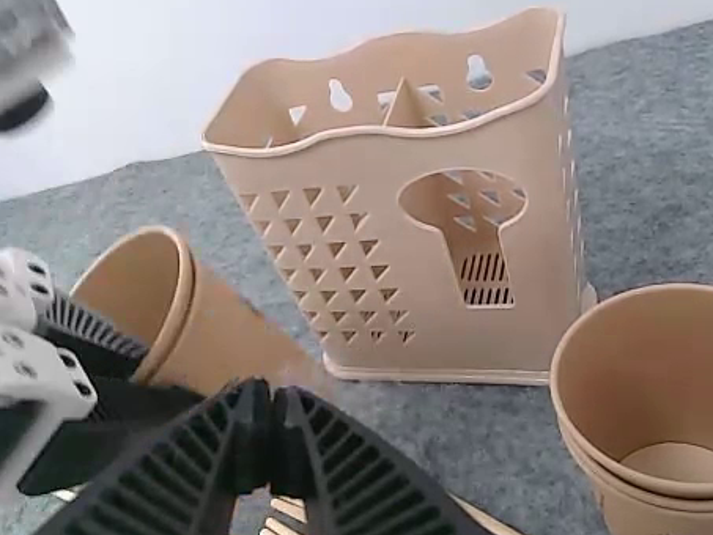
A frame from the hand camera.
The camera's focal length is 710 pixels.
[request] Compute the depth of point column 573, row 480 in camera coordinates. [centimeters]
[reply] 30.8
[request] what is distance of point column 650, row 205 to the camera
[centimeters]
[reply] 41.4
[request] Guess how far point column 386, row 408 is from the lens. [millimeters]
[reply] 366
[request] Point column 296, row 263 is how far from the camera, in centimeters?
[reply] 33.1
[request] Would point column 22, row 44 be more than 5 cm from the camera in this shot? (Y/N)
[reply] Y
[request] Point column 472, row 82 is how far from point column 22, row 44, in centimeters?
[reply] 22.2
